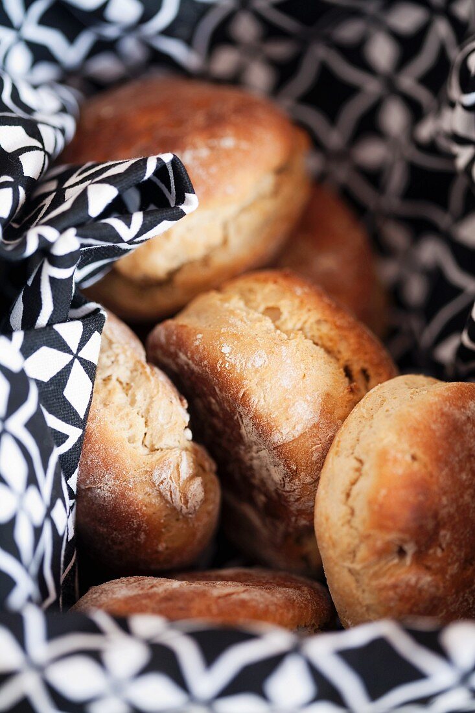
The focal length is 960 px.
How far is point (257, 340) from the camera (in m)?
0.281
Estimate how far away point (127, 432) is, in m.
0.278
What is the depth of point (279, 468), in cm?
28.2
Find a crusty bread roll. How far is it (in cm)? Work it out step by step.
Location: (269, 399)
Endpoints: (261, 273), (282, 568)
Span in the image = sqrt((282 - 261)^2 + (568 - 273)^2) = 296 px
Real span ≈ 9.0 cm
Depth = focal length * real span / span in the image = 960 * 9.0 / 296 = 29.2 cm
